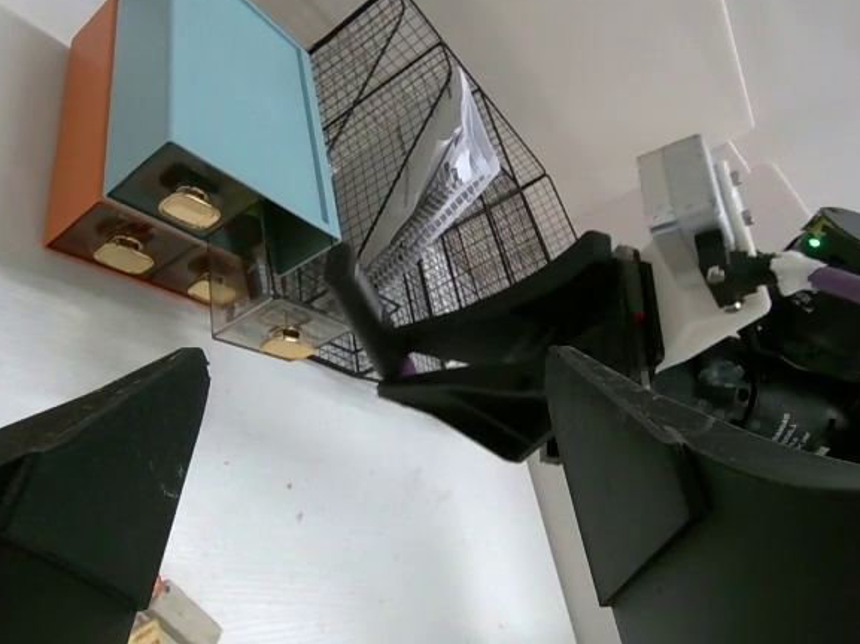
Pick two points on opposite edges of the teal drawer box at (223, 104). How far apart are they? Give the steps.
Actual size ≈ 17.3 cm
Opposite edges: (112, 95), (316, 112)
Size in the image = √((316 − 112)² + (112 − 95)²) = 205 px
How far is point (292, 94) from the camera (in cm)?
51.6
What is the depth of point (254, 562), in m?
0.444
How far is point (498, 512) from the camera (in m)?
0.819
